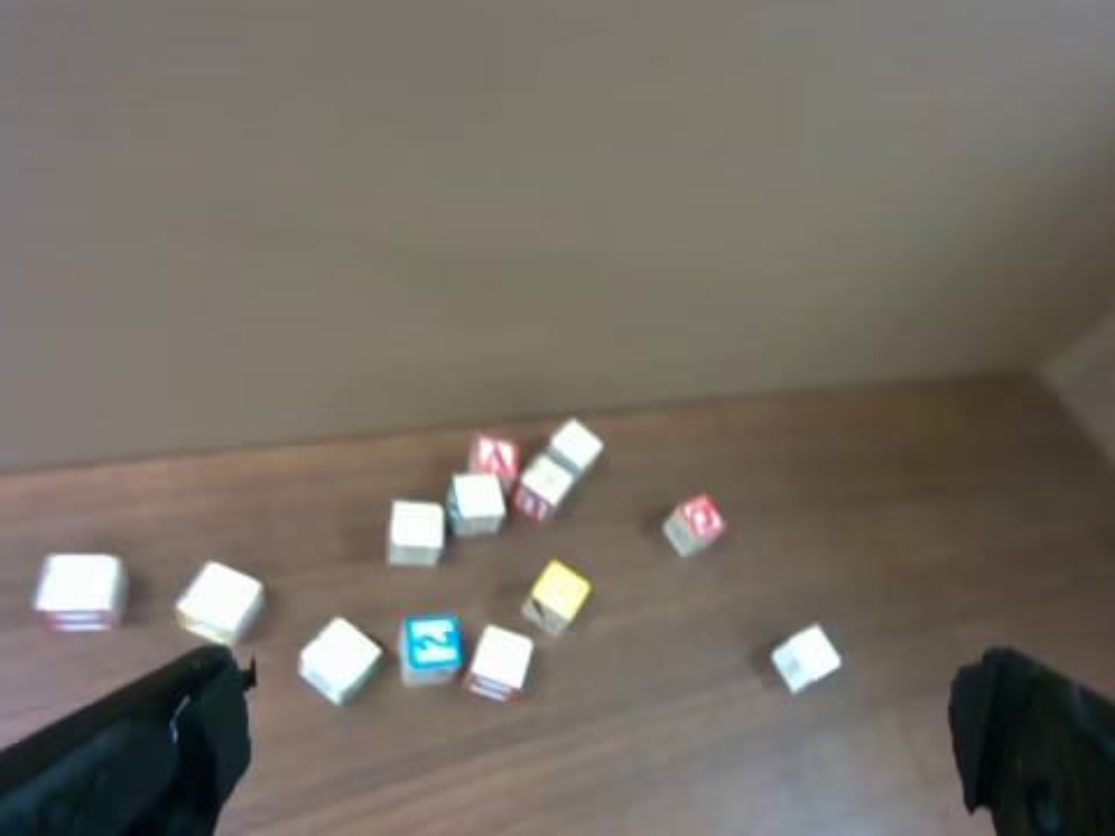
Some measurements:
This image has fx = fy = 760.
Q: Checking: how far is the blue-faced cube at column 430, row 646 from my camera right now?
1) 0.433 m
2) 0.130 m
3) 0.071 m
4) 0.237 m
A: 1
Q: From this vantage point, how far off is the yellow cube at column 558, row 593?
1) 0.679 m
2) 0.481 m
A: 2
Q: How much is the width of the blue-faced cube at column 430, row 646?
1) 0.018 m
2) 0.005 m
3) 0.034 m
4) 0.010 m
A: 3
